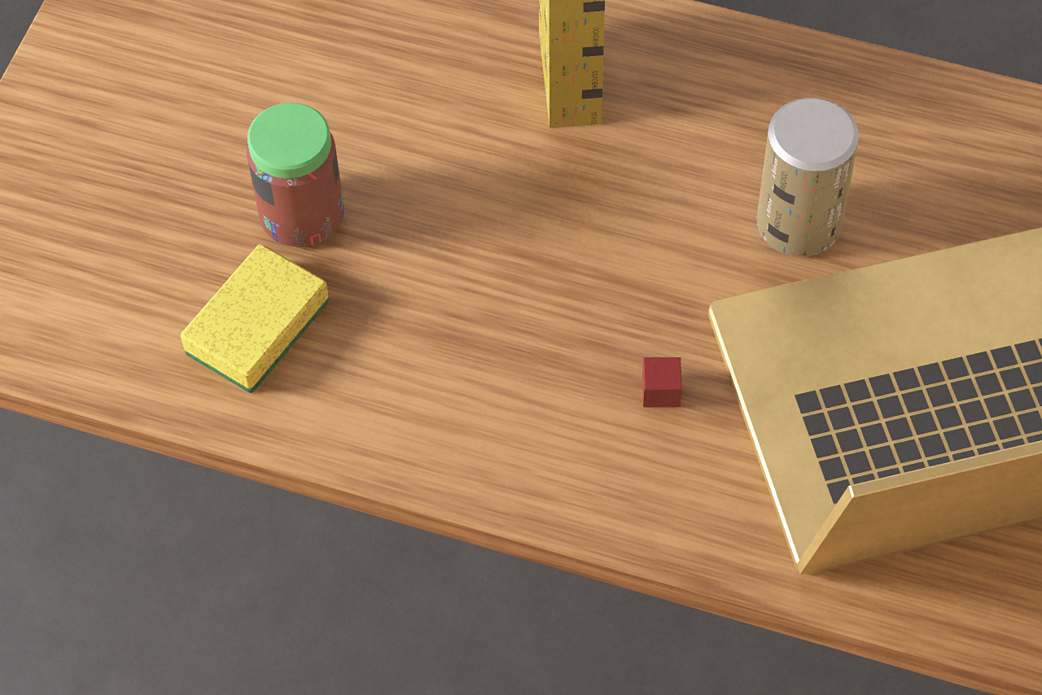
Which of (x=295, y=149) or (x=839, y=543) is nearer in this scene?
(x=839, y=543)

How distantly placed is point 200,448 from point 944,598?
0.55 meters

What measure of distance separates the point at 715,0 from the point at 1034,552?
4.260ft

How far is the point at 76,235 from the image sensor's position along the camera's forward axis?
5.849 ft

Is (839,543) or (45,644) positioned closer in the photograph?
(839,543)

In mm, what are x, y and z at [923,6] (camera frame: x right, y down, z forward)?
(488, -414, 2783)

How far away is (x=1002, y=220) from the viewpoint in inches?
70.01

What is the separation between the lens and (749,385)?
66.62 inches

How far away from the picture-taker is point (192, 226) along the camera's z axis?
1.79 meters

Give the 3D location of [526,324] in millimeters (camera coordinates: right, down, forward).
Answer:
(4, -18, 1736)

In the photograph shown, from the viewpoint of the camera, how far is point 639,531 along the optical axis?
1645mm

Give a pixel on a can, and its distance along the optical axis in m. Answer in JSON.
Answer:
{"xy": [807, 176], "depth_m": 1.668}

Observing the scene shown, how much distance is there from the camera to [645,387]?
5.493 ft

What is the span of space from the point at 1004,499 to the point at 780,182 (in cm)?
29.9

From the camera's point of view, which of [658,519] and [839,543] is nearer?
[839,543]

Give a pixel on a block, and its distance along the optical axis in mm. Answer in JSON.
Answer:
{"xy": [662, 382], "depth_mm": 1677}

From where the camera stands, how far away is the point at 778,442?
1667mm

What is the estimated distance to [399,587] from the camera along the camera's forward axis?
2397 mm

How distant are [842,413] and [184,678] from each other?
93.3 centimetres
